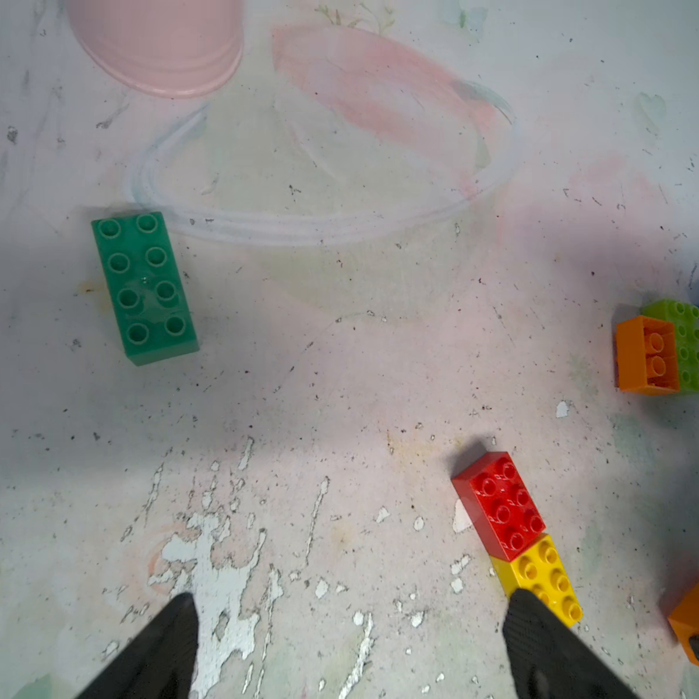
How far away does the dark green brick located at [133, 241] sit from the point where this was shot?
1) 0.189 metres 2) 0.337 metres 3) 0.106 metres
1)
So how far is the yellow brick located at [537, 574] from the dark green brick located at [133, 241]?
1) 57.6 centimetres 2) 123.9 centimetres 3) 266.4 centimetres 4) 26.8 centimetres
4)
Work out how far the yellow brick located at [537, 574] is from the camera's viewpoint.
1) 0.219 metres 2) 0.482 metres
1)
